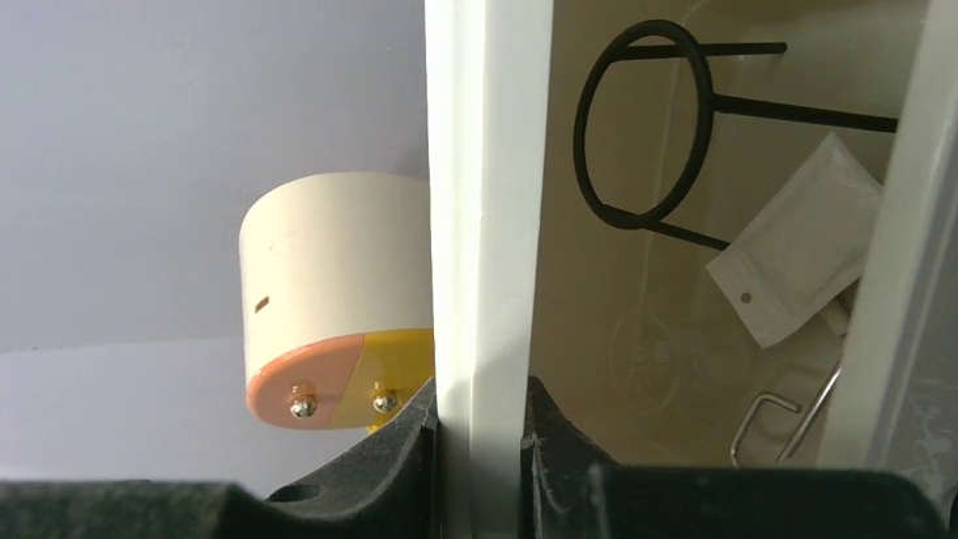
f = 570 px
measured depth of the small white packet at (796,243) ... 12 inches
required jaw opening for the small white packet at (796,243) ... 2 inches
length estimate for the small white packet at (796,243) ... 4 inches
